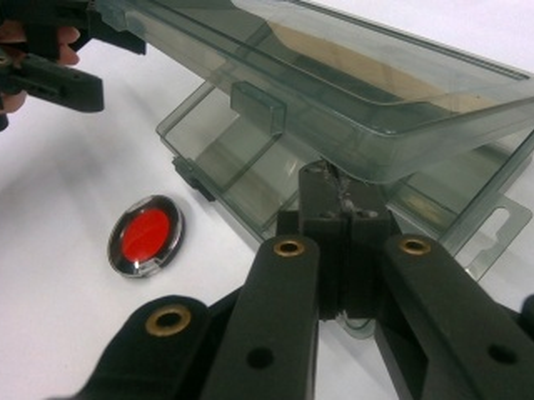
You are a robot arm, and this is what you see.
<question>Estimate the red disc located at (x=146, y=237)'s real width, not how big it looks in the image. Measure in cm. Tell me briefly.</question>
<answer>Looks like 4.0 cm.</answer>
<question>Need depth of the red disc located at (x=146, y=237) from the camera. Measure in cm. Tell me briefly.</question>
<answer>Estimated at 25.3 cm.</answer>
